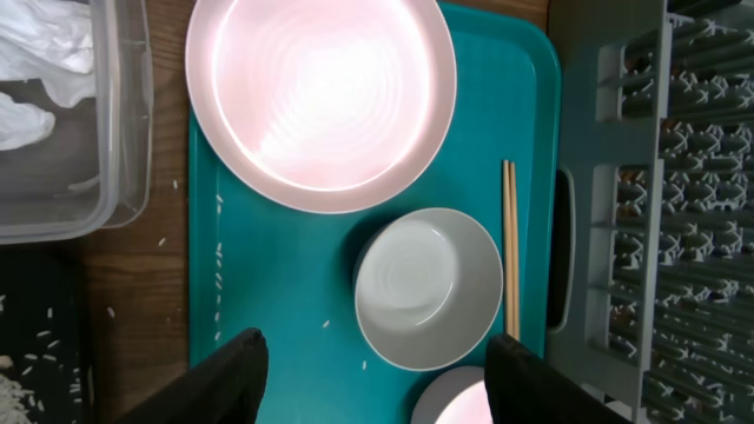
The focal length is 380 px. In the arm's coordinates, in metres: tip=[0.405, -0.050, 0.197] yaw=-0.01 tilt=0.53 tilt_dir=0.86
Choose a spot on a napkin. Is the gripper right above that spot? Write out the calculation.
Napkin: at (41, 59)
Going straight down, the gripper lands at: (281, 242)
Gap right in the picture ≈ -0.129 m
Gap up in the picture ≈ 0.108 m
Picture right, in the arm's axes = (cos(yaw), sin(yaw)) = (cos(-0.01), sin(-0.01)) = (1.000, -0.010)
Picture up, in the arm's axes = (-sin(yaw), cos(yaw)) = (0.010, 1.000)
Move = gap right × picture right + gap up × picture up = -0.129 × (1.000, -0.010) + 0.108 × (0.010, 1.000) = (-0.128, 0.109) m
Goal = tip + move = (0.405, -0.050) + (-0.128, 0.109) = (0.277, 0.059) m
Distance to move = √((-0.128)² + 0.109²) = 0.168 m
Lined up (within 0.02 m)? 0.168 ≥ 0.02, so no
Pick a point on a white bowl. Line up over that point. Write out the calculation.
White bowl: at (427, 289)
Going straight down, the gripper lands at: (281, 242)
Gap right in the picture ≈ 0.119 m
Gap up in the picture ≈ -0.044 m
Picture right, in the arm's axes = (cos(yaw), sin(yaw)) = (cos(-0.01), sin(-0.01)) = (1.000, -0.010)
Picture up, in the arm's axes = (-sin(yaw), cos(yaw)) = (0.010, 1.000)
Move = gap right × picture right + gap up × picture up = 0.119 × (1.000, -0.010) + (-0.044) × (0.010, 1.000) = (0.119, -0.045) m
Goal = tip + move = (0.405, -0.050) + (0.119, -0.045) = (0.524, -0.095) m
Distance to move = √(0.119² + (-0.045)²) = 0.127 m
Lined up to begin with (within 0.02 m)? 0.127 ≥ 0.02, so no
